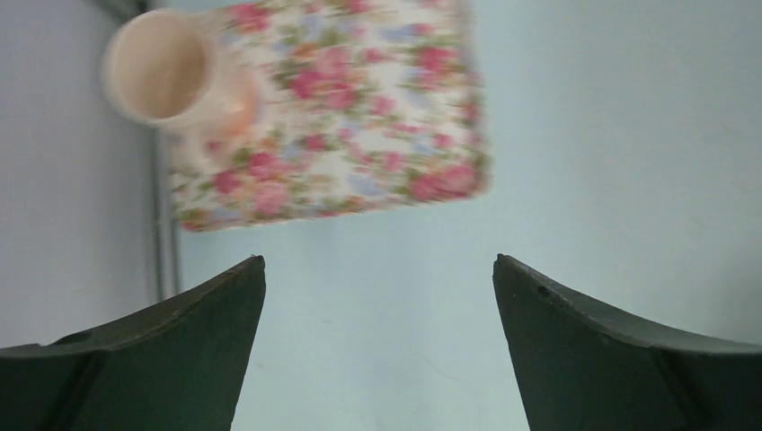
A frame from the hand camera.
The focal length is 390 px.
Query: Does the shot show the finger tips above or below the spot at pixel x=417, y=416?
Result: above
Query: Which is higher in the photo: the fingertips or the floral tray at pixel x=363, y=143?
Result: the floral tray at pixel x=363, y=143
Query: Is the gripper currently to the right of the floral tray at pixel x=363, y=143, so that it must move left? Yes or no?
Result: yes
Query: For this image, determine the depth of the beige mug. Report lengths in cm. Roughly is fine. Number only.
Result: 30
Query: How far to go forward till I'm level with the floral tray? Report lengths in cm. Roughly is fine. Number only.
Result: 20
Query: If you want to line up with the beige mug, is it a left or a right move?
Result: left
